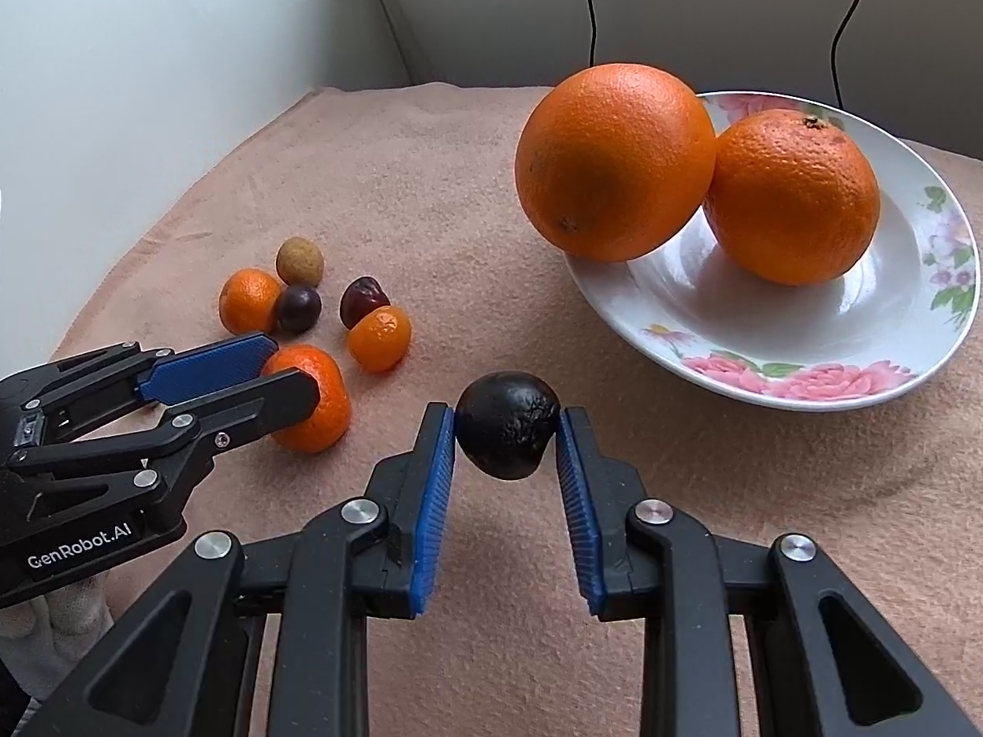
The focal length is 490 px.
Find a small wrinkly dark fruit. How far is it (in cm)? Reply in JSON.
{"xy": [509, 434], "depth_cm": 11.1}
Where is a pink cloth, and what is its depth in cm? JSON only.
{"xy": [852, 549], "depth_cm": 10.3}
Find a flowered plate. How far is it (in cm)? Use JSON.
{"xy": [797, 379], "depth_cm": 12.5}
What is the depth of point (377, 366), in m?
0.19
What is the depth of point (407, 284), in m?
0.23
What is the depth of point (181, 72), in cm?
33.5
